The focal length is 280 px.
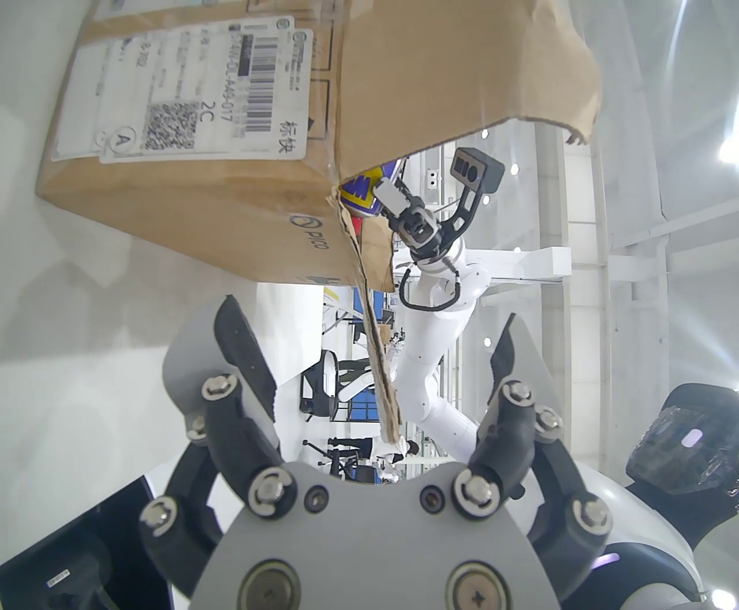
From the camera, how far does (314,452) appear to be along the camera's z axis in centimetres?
341.2

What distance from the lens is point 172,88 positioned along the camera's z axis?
0.131 m

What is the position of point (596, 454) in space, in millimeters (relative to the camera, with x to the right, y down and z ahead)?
(3959, 2732, 4758)

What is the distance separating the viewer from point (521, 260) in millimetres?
5506

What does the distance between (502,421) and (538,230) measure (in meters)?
6.385

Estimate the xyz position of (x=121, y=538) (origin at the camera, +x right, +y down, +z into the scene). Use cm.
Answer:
(-51.4, 46.6, 49.7)

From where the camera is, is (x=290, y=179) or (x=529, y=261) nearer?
(x=290, y=179)

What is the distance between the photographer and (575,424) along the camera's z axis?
4779mm

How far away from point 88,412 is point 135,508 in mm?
555

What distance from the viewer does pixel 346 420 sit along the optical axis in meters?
4.015

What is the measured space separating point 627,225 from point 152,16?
6.221 metres

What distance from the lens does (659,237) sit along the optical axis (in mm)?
3992

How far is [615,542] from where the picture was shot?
0.277 metres

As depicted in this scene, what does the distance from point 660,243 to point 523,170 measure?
2859 millimetres

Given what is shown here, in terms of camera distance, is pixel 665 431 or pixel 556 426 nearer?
pixel 556 426

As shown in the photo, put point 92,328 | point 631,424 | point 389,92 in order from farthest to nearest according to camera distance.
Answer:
point 631,424, point 92,328, point 389,92

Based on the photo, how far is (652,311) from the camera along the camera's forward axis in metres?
4.171

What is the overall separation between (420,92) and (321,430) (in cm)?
412.7

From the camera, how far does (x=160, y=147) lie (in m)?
0.129

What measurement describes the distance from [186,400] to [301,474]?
0.042 meters

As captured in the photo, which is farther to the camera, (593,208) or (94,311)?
(593,208)

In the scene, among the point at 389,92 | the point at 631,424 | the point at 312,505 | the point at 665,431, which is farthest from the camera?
the point at 631,424

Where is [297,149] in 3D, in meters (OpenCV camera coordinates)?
(-0.039, -0.074, 0.130)
